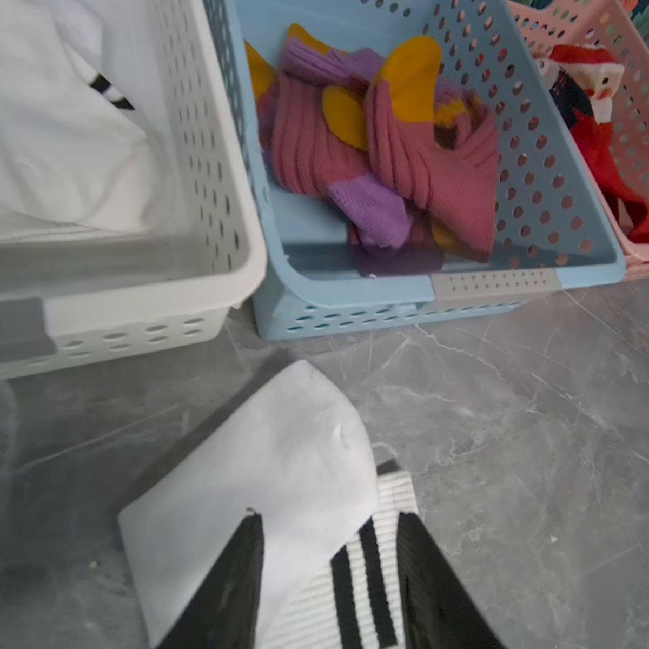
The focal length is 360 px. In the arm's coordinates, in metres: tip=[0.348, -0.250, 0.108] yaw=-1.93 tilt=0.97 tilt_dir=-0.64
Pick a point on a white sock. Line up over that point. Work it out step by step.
White sock: at (272, 461)
Where the gripper would land: (264, 522)
Gap right in the picture: about 0.000 m
Gap up in the picture: about 0.025 m
Picture right, in the arm's axes = (cos(yaw), sin(yaw)) = (cos(-1.93), sin(-1.93)) = (-0.352, -0.936)
Picture up, in the arm's axes = (-sin(yaw), cos(yaw)) = (0.936, -0.352)
Move = gap right * picture right + gap up * picture up = 0.000 * (-0.352, -0.936) + 0.025 * (0.936, -0.352) = (0.023, -0.009) m
Target = tip + move = (0.348, -0.250) + (0.023, -0.009) = (0.371, -0.259) m
Distance to move = sqrt(0.023^2 + (-0.009)^2) = 0.025 m
Lined up before moving (within 0.02 m)? 0.025 >= 0.02, so no
